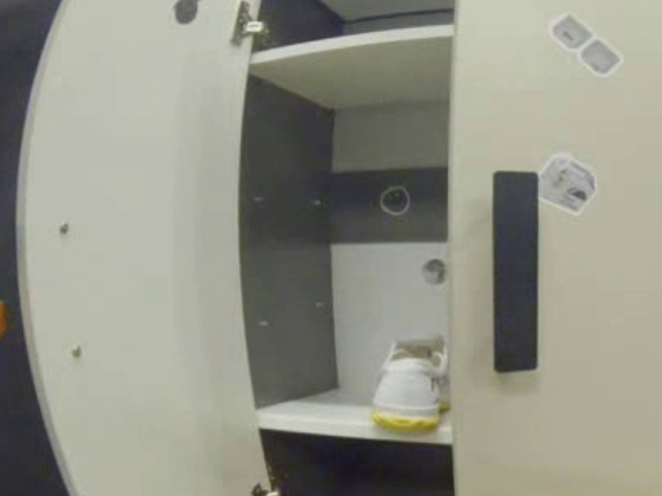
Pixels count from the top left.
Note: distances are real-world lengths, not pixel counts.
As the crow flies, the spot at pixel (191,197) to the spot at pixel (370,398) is 39 cm.
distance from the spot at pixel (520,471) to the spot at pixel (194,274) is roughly 35 cm
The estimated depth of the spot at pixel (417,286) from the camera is 74 cm.
